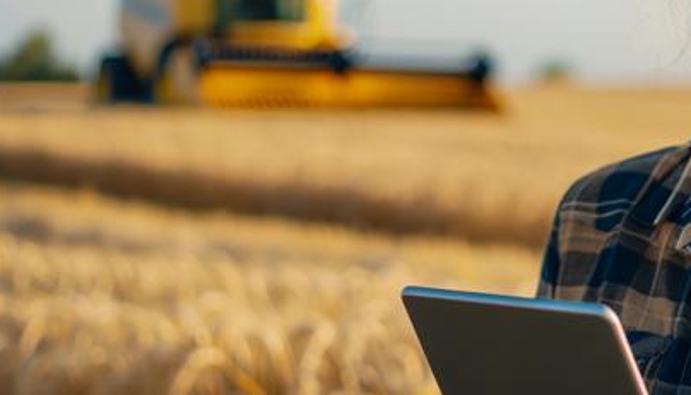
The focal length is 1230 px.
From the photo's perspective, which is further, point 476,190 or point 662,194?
point 476,190

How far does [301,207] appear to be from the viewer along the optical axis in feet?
56.2

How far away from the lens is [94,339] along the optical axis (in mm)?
4782

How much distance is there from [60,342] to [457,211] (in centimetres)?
1034

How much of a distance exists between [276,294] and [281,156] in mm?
12710

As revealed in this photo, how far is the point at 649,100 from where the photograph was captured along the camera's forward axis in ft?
162

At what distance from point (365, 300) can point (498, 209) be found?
30.1ft

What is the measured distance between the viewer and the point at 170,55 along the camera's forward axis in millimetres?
23129

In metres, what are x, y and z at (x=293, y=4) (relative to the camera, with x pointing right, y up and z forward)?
(-0.97, 3.62, 23.13)

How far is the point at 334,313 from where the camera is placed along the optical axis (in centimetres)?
545

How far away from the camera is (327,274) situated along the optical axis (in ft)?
24.0

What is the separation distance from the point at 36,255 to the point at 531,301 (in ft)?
24.8

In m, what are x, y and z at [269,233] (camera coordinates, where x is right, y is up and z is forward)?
(-0.87, -0.41, 14.51)

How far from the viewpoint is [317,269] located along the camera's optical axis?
924 centimetres

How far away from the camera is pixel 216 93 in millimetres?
19795

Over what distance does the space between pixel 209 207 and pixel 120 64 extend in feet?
34.7

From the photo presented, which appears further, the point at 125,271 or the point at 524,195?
the point at 524,195

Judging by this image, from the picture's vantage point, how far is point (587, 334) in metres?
1.45

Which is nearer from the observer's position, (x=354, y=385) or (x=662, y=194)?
(x=662, y=194)

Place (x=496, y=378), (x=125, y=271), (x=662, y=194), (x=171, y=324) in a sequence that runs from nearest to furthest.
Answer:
(x=496, y=378)
(x=662, y=194)
(x=171, y=324)
(x=125, y=271)

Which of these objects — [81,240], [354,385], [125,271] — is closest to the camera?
[354,385]

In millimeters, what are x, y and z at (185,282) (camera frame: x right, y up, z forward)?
(-846, -454, 6727)

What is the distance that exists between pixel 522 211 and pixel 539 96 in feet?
123
